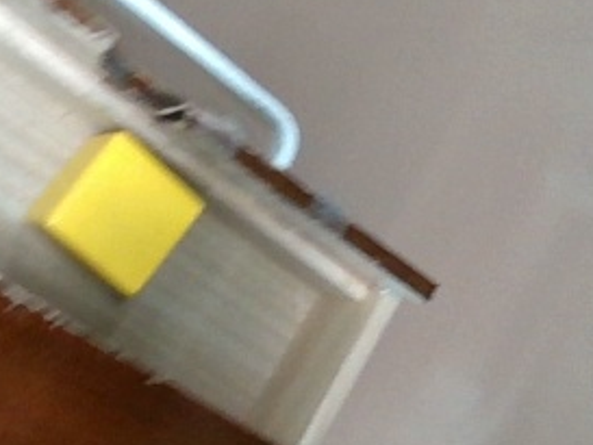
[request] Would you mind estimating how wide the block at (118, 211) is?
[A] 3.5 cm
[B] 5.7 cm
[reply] B
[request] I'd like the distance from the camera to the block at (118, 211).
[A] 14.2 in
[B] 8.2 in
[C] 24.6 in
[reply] A
